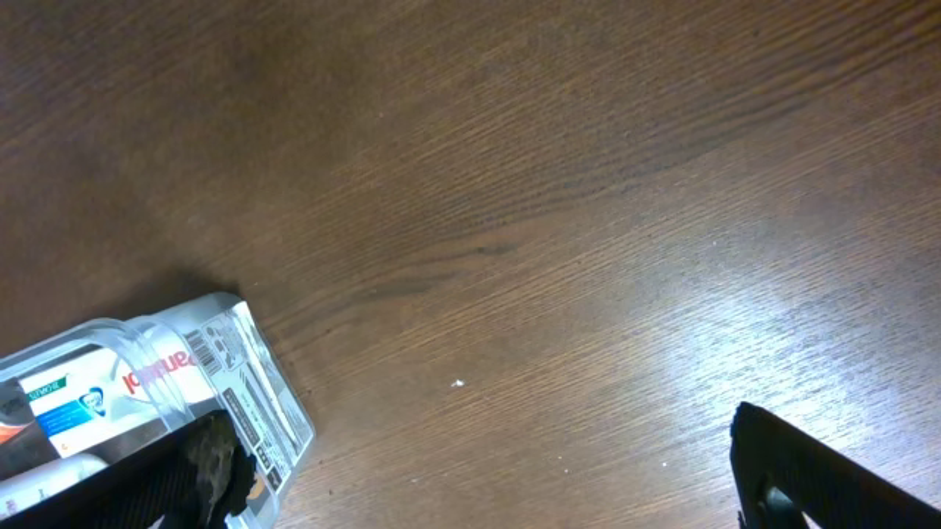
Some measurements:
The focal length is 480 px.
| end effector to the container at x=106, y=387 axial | 5.4 inches. |
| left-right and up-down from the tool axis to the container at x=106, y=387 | Left by 7.9 inches and down by 3.9 inches. |
